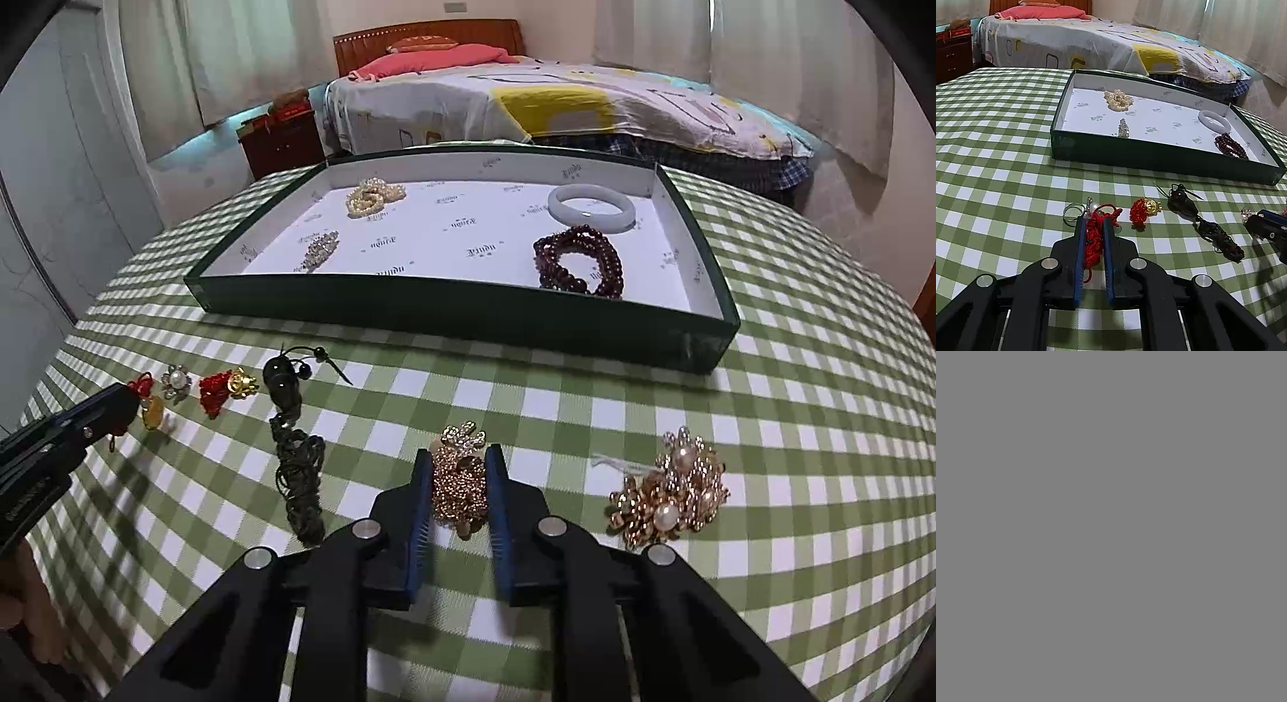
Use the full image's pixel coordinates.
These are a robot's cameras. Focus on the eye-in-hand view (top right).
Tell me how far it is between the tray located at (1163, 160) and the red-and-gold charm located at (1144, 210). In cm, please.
About 6.5 centimeters.
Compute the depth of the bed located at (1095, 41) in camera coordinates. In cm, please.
Around 57.2 centimeters.
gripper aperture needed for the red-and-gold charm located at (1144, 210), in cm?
It's about 1.7 centimeters across.
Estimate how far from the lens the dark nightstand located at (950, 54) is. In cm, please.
Somewhere near 133.6 centimeters.
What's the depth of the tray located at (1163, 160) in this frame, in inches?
8.1 inches or so.
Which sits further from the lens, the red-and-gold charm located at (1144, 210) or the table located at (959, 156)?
I'd go with the table.
